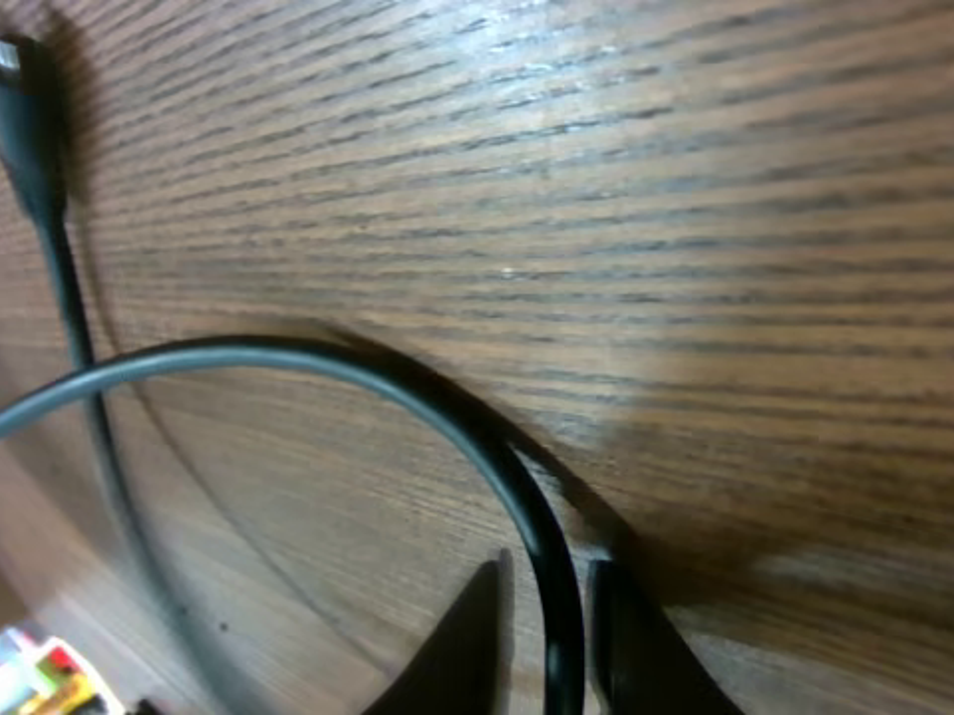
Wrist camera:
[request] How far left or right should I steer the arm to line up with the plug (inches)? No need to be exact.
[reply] left by 4
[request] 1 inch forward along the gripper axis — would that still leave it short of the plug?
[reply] yes
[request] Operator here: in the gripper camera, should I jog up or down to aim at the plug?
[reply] up
